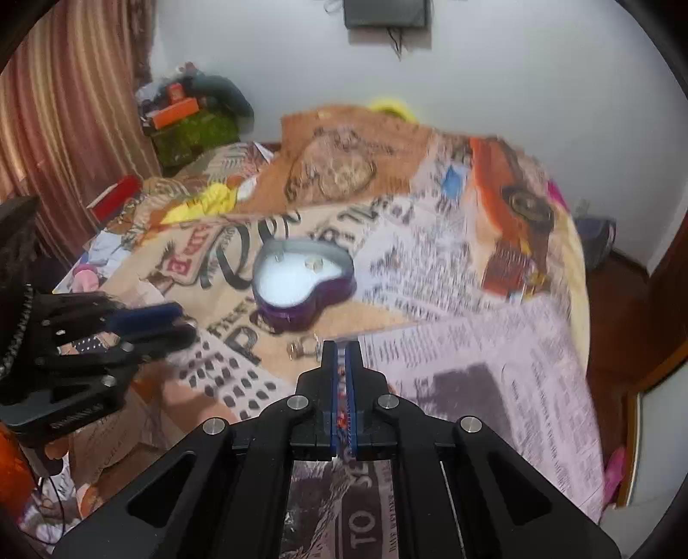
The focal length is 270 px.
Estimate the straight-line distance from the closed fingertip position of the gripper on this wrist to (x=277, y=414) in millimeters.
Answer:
60

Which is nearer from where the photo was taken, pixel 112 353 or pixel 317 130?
pixel 112 353

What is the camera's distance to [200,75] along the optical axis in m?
1.10

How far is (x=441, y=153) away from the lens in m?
0.61

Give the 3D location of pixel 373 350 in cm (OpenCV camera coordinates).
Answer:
(3.2, 5.7, 22.2)

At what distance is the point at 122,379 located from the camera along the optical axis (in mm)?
96

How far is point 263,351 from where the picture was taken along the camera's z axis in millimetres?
220

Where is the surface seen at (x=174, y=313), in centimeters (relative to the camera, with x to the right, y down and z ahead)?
(-11.3, 2.1, 16.1)

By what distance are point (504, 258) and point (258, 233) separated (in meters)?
0.33

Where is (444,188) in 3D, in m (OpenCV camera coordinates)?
(0.222, -0.193, 0.485)

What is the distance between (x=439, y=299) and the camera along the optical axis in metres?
0.25

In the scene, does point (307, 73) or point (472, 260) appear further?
point (307, 73)

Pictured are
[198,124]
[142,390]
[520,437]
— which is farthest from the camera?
[198,124]

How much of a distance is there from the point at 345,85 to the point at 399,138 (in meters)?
0.88

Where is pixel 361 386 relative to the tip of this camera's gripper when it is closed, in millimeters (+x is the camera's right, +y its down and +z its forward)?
(8, -1, -42)

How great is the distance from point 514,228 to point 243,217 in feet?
1.86

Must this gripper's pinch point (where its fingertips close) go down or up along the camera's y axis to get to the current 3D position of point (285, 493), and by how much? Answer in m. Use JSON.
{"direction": "down", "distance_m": 0.016}

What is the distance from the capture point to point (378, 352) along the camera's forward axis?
21.9cm

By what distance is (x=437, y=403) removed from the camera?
18.1 centimetres

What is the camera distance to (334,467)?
14.6 centimetres

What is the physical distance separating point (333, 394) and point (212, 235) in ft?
1.08

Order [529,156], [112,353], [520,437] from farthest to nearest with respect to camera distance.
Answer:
[529,156]
[520,437]
[112,353]

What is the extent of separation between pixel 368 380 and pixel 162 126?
5.567ft

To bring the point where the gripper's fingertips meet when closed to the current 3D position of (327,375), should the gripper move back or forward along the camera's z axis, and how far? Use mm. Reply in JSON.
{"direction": "back", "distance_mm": 36}

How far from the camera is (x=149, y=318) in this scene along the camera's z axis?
0.15 meters

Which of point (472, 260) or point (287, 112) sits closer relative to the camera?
point (472, 260)

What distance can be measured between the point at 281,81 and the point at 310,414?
1700mm
